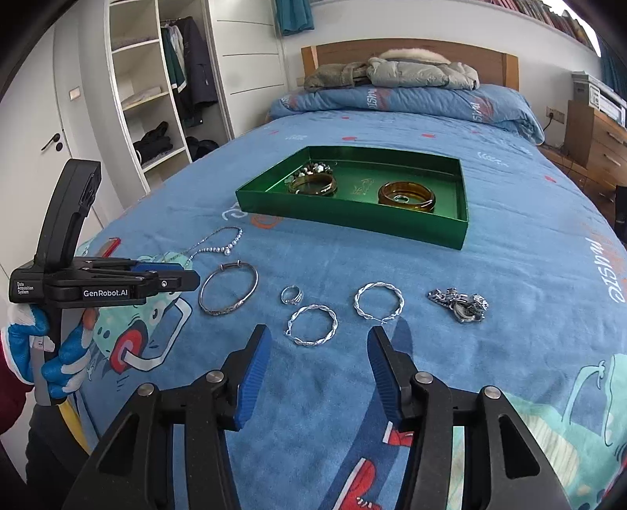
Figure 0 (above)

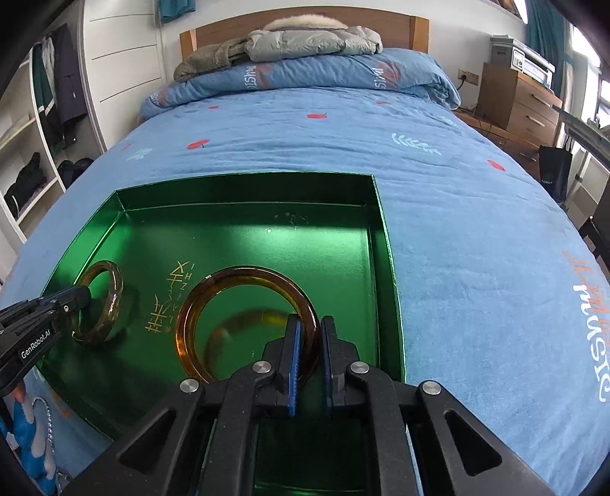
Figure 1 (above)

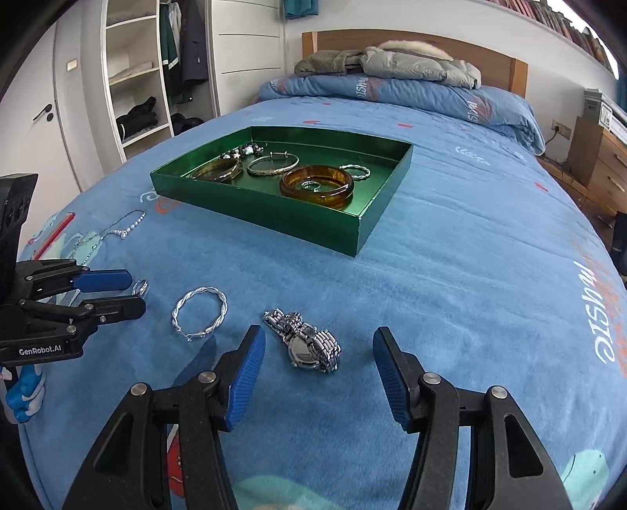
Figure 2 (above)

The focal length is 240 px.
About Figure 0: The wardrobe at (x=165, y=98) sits 91 cm from the camera.
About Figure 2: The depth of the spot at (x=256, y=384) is 11 cm.
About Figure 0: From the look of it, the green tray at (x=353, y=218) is 26 cm from the camera.
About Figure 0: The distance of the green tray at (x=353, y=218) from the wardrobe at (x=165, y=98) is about 144 cm.
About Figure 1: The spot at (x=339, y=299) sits 15 cm from the camera.
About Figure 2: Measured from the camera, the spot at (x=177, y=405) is 6 cm away.
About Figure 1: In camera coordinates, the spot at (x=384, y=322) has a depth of 12 cm.
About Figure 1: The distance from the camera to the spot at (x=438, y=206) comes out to 22 cm.
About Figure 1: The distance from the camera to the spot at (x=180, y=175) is 28 cm.
